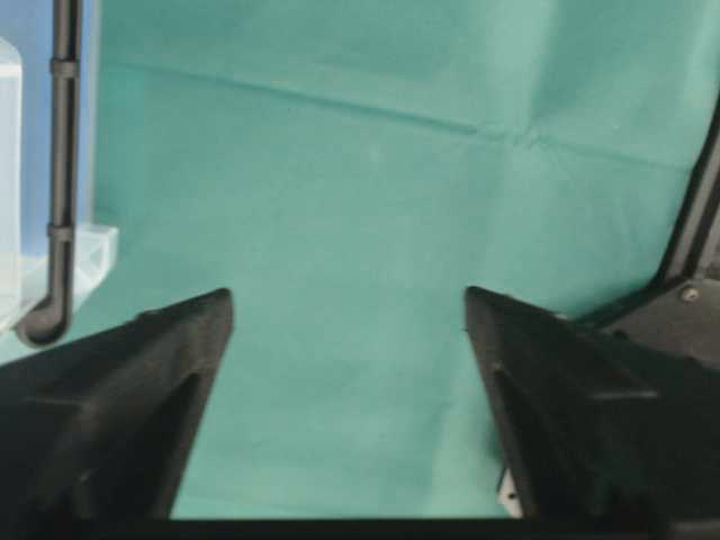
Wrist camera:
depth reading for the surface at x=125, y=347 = 111 millimetres.
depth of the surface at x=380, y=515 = 439 millimetres.
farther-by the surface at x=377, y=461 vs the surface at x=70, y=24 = 233 millimetres.
